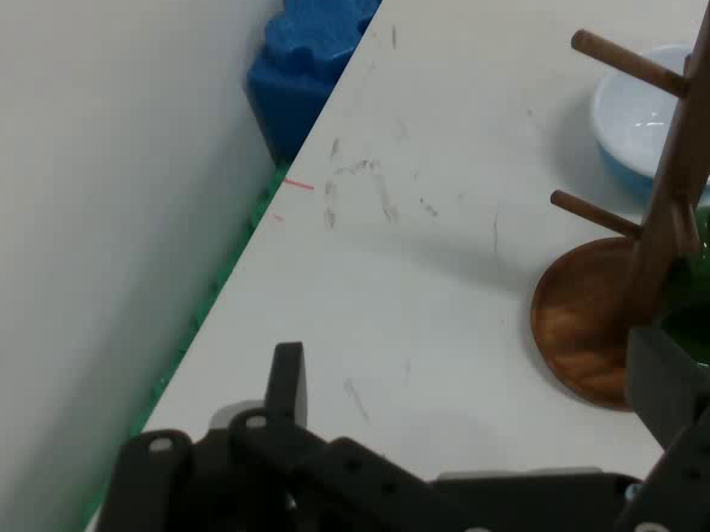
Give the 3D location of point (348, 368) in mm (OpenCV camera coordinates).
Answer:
(-5, 83, 590)

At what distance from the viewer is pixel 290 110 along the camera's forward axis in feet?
2.92

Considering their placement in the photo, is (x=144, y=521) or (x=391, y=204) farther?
(x=391, y=204)

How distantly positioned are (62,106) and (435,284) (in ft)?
1.15

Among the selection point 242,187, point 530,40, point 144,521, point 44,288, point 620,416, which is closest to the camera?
point 144,521

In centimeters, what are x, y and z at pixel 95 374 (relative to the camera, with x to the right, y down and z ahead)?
(-27.0, 11.4, 76.2)

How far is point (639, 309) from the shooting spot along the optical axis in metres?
0.53

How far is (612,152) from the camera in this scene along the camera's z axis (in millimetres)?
580

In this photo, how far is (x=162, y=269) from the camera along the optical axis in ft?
2.69

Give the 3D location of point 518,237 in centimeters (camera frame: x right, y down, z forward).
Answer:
(14.1, -2.5, 63.3)

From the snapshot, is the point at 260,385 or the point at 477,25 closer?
the point at 260,385

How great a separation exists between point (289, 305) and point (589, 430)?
0.847 ft

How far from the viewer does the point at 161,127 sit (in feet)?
2.47

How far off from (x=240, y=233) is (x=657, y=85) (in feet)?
2.23

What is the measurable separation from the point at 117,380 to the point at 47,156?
0.28m

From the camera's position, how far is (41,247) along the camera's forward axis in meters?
0.64

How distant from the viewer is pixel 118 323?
2.540 feet

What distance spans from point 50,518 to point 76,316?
0.725 feet

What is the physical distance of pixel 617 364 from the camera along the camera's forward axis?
1.818 ft

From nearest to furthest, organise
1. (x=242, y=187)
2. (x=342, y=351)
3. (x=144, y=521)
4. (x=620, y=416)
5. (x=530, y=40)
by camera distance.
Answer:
(x=144, y=521) → (x=620, y=416) → (x=342, y=351) → (x=530, y=40) → (x=242, y=187)

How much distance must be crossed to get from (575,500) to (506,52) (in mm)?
687

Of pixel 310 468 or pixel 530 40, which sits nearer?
pixel 310 468

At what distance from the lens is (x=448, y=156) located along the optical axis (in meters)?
0.68
